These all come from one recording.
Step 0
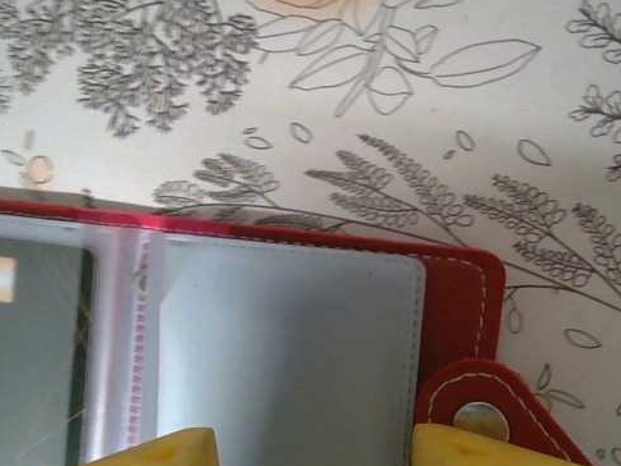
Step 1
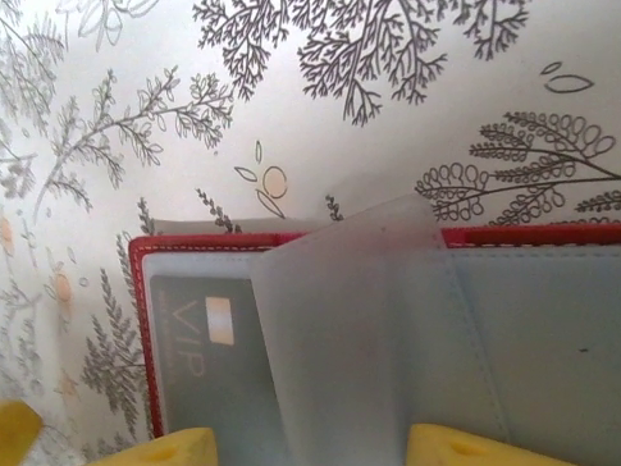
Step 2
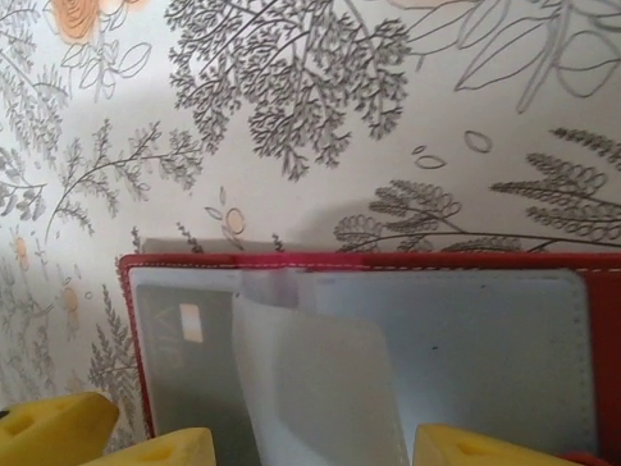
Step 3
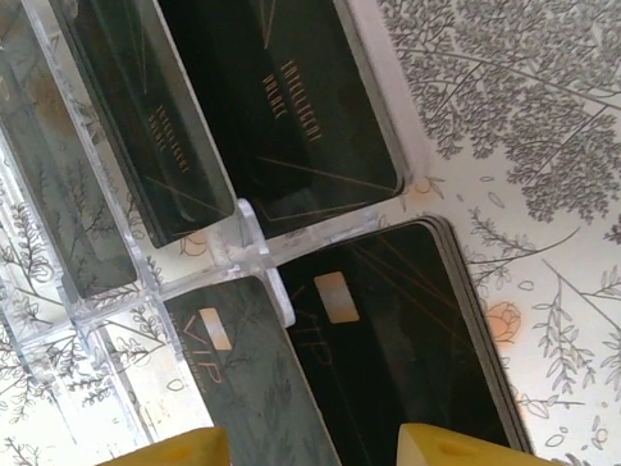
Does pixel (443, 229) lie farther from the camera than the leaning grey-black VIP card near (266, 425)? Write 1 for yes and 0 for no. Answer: 0
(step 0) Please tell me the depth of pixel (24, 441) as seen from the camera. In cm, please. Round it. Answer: Approx. 12 centimeters.
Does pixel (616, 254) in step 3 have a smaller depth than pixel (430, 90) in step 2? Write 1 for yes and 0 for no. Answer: 0
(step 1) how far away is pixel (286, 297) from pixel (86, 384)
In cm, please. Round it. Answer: Approx. 14 centimeters.
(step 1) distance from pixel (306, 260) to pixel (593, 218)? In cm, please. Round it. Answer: Approx. 5 centimeters.
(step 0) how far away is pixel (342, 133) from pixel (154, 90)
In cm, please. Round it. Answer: Approx. 5 centimeters.
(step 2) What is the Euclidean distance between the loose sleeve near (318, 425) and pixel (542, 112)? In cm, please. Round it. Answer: Approx. 7 centimeters.
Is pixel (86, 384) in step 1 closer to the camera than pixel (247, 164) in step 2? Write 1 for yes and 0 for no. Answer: 0
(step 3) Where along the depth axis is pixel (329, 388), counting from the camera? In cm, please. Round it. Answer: Approx. 11 centimeters.
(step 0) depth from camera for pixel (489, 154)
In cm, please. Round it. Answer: Approx. 10 centimeters.
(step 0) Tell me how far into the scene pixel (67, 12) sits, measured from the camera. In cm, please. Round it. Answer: Approx. 13 centimeters.
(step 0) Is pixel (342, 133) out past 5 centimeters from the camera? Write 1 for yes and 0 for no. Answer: 1
